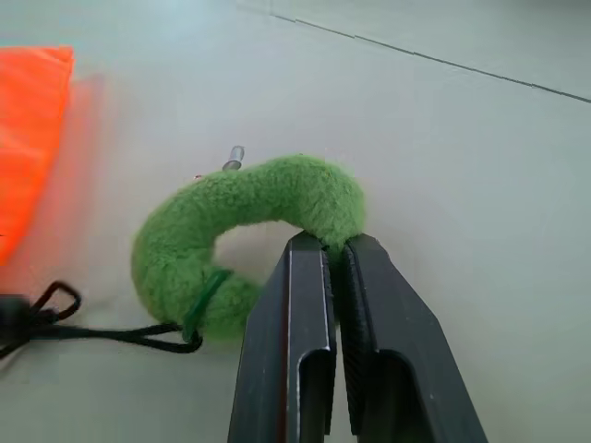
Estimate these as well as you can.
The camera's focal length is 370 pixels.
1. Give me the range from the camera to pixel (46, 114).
19.4cm
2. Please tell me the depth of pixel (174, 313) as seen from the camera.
9.3cm
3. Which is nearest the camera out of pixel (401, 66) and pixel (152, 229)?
pixel (152, 229)
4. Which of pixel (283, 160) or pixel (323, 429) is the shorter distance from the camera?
pixel (323, 429)
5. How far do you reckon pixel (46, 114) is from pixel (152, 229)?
14.5cm
